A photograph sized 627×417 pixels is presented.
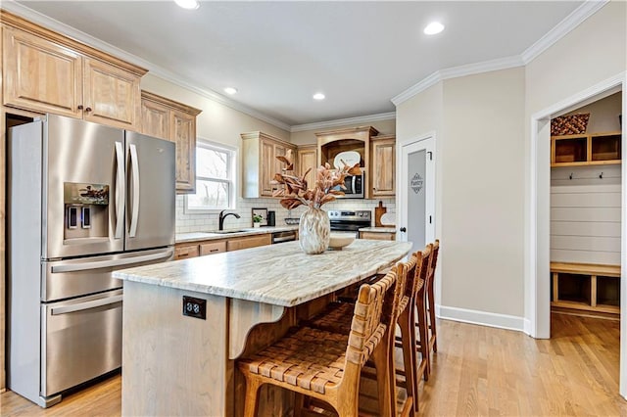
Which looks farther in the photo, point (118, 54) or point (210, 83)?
point (210, 83)

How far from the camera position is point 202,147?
4297 mm

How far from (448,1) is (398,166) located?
2.28m

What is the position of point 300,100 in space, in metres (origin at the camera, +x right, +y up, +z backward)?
(-0.19, 1.54, -4.62)

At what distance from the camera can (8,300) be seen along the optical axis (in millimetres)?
2162

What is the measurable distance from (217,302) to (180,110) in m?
2.88

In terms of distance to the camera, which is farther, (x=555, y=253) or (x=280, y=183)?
(x=555, y=253)

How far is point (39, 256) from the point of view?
2033 mm

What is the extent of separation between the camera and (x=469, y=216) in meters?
3.50

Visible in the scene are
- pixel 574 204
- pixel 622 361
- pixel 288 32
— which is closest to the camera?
pixel 622 361

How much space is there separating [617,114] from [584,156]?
20.7 inches

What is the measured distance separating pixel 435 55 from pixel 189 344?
3311mm

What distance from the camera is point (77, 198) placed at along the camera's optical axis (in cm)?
214

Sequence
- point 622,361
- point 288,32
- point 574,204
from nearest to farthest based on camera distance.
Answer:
point 622,361
point 288,32
point 574,204

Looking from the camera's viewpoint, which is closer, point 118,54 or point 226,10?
point 226,10

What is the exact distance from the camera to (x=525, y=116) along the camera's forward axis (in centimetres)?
323

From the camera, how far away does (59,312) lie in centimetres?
205

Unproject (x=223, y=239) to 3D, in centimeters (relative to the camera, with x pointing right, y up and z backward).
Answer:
(-100, -34, -364)

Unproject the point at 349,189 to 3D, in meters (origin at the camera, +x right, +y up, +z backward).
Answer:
(0.59, 0.31, -5.34)

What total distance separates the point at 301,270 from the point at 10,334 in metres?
2.09

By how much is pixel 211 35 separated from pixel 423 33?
1.86 m

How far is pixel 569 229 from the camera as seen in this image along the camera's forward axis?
12.5 ft

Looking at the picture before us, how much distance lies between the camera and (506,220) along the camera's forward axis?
10.9 ft
